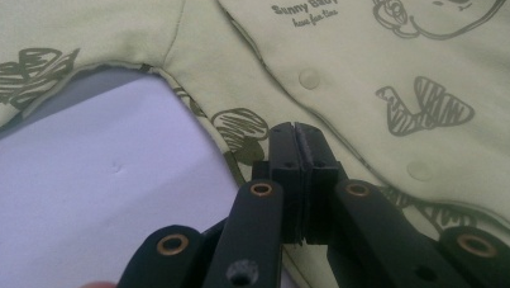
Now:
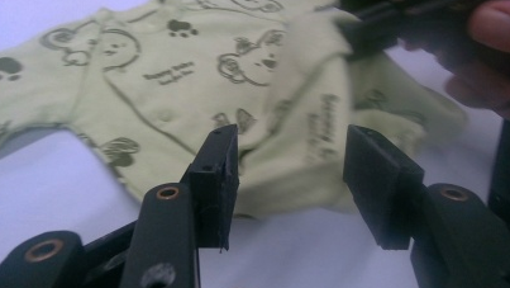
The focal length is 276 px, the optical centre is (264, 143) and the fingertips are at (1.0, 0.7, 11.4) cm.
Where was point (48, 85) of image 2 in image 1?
[134, 1]
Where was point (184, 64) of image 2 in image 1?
out of view
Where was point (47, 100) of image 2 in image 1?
[132, 25]
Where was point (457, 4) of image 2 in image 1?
out of view
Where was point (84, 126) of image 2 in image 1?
[184, 76]
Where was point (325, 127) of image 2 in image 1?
out of view
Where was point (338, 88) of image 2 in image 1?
out of view
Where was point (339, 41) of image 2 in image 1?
out of view
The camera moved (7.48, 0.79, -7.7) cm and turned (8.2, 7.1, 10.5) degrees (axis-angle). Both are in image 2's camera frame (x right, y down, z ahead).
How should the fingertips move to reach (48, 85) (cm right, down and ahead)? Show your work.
In image 1: (134, 1)
Lens distortion: small
Corrected for the turn = (134, 1) rotated by (-8.2, -7.1, -10.5) degrees = (77, 68)
Parallax in x = 77 − 48 = 29 px
Pixels from centre = 77 − 264 = -187 px
Depth = (focal length × move right − pixels from centre × move ahead) ÷ parallax = (276 × 7.48 − (-187) × (-7.7)) ÷ 29 = (2064.48 − 1439.9) ÷ 29 = 624.58 ÷ 29 = 21.5 cm
Right of the camera ≈ -17.1 cm
Down from the camera ≈ -4.5 cm
Offset = (right, down, depth) − fingertips = (-17.1, -4.5, 21.5) − (1.0, 0.7, 11.4) = (-18.1, -5.2, 10.1) cm
Between the fingers? no
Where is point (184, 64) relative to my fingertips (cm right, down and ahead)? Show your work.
In image 1: out of view, so can't triangulate
Depth by eye ≈ 25.2 cm
Right of the camera = (x − centre x) × depth ÷ focal length = (184 − 264) × 25.2 ÷ 276 = -7.3 cm
Down from the camera = (y − centre y) × depth ÷ focal length = (64 − 143) × 25.2 ÷ 276 = -7.2 cm
Offset = (right, down, depth) − fingertips = (-7.3, -7.2, 25.2) − (1.0, 0.7, 11.4) = (-8.3, -7.9, 13.8) cm
Between the fingers? no
